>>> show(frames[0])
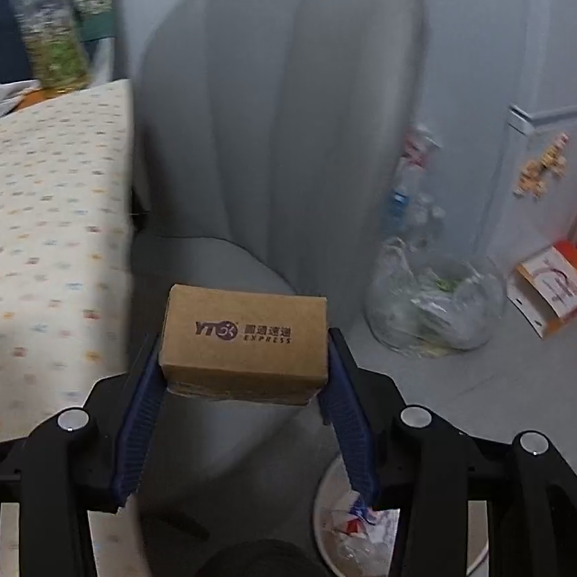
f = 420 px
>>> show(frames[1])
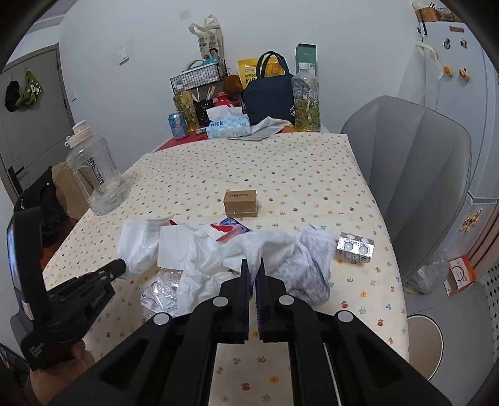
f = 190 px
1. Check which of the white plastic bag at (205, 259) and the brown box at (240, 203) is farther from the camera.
The brown box
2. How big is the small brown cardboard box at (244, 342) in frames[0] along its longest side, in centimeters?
About 4.5 cm
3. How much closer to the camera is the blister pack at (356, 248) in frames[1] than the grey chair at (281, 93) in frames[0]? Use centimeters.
35.0 cm
